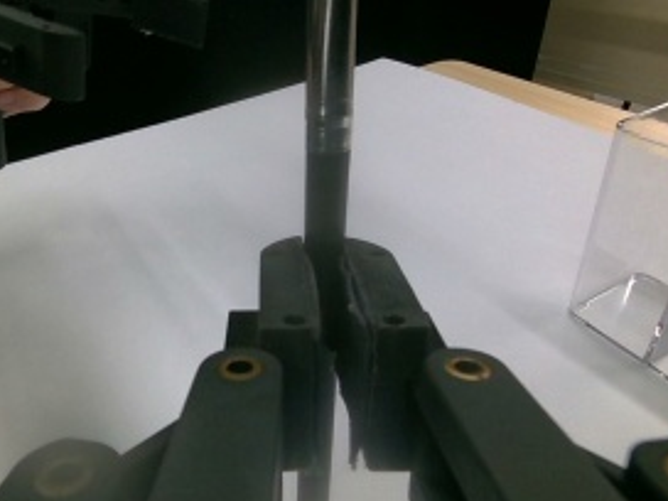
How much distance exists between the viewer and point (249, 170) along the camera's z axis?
0.426 meters

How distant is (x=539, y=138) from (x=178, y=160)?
295mm

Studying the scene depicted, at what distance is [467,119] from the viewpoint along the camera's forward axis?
0.479 metres

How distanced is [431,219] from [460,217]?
0.019 m

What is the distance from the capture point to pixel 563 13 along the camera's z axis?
5.146 feet

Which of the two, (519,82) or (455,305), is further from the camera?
(519,82)

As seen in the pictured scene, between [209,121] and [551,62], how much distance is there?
1.439 meters

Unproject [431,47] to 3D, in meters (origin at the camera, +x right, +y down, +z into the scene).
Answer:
(0.197, -0.421, 1.130)

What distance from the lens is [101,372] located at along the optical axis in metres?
0.258

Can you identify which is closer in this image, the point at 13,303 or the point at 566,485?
the point at 566,485

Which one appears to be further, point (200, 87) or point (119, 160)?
point (200, 87)

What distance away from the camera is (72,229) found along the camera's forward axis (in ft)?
1.210

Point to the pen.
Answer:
(325, 114)

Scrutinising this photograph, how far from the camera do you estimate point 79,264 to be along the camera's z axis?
1.094ft

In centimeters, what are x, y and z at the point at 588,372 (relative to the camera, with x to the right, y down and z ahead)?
(11.2, 5.4, 25.1)

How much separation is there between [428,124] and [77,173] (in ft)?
1.014

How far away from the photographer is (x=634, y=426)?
0.229 m

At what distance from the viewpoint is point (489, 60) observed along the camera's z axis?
125.4cm
